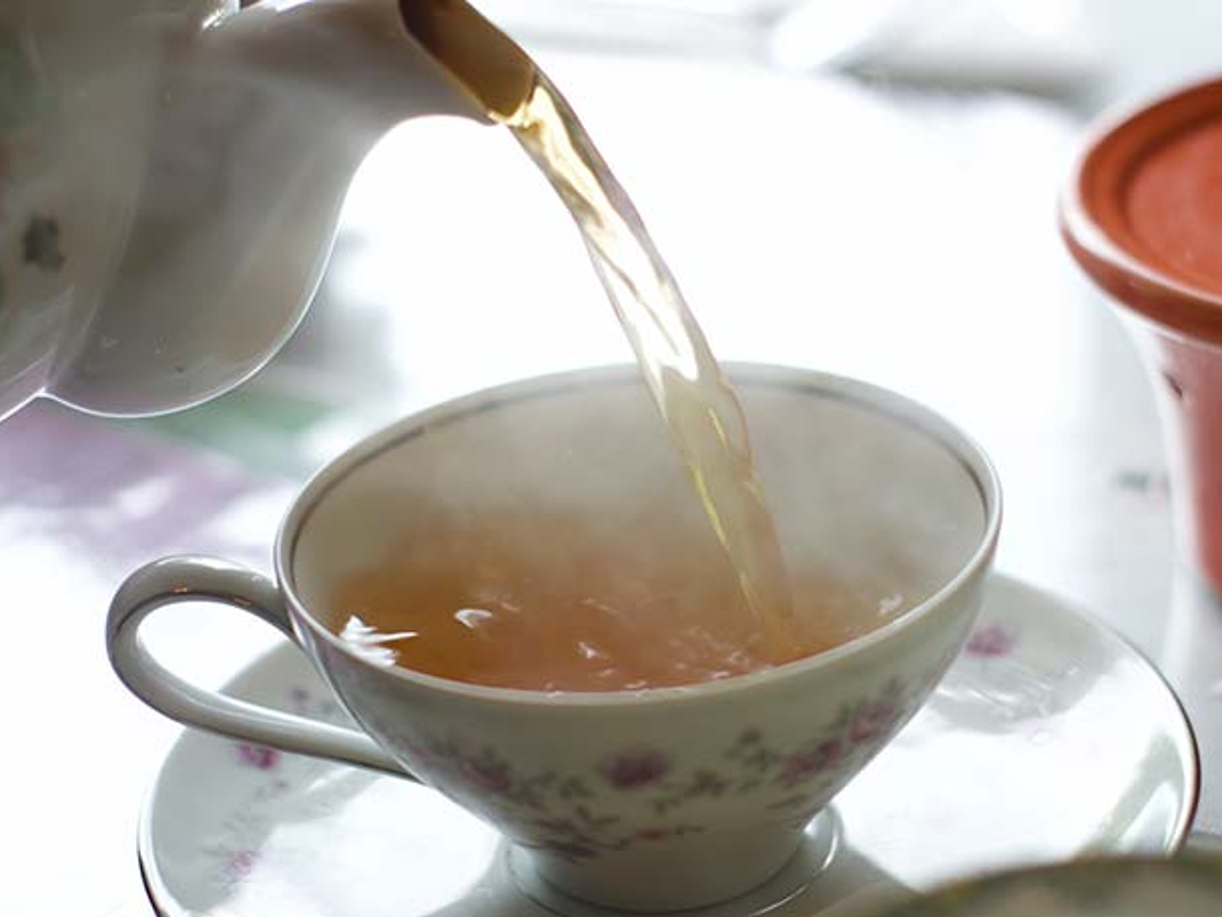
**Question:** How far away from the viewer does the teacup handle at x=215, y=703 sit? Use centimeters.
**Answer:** 41.9 centimeters

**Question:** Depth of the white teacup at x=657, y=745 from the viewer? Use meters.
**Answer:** 0.374 meters

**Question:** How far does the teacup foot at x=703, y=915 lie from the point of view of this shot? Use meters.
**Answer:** 0.406 meters

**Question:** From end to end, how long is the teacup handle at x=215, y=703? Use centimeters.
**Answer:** 4.7 centimeters

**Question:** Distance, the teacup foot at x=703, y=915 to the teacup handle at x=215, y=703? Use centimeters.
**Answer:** 7.5 centimeters

